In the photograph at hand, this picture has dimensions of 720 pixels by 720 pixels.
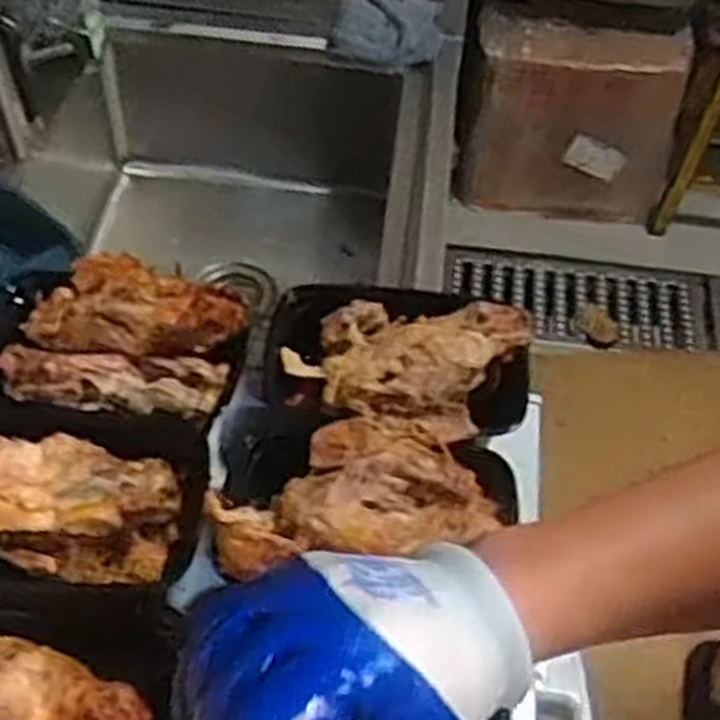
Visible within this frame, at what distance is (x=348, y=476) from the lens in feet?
2.27

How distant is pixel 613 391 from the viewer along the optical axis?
87.22 inches

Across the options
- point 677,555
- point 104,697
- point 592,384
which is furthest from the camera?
point 592,384

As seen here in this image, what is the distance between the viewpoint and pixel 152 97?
5.029 feet

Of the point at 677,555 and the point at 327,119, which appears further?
the point at 327,119

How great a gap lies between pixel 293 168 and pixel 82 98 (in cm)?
33.5

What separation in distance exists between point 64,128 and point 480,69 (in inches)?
47.12

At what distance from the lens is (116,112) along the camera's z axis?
5.072 ft

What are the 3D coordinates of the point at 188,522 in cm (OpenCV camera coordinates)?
(-12.9, 12.2, 76.1)

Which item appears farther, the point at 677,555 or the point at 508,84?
the point at 508,84

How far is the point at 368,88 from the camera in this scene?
1.47 meters

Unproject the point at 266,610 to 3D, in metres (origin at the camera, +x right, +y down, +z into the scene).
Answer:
(-0.035, 0.094, 0.377)

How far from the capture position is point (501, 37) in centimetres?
241.9

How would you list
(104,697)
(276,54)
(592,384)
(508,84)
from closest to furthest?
(104,697), (276,54), (592,384), (508,84)

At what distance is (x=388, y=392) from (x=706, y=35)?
2.22 meters

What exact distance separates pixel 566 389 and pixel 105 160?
43.78 inches

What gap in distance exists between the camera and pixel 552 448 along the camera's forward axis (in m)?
2.14

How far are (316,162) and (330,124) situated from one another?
75mm

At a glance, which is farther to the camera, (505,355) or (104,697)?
(505,355)

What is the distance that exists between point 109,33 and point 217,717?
127.0 centimetres

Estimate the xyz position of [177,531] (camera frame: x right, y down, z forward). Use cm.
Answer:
(-13.7, 12.9, 75.6)

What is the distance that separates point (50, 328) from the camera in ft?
2.77

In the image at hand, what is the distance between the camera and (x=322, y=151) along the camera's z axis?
1.57 meters
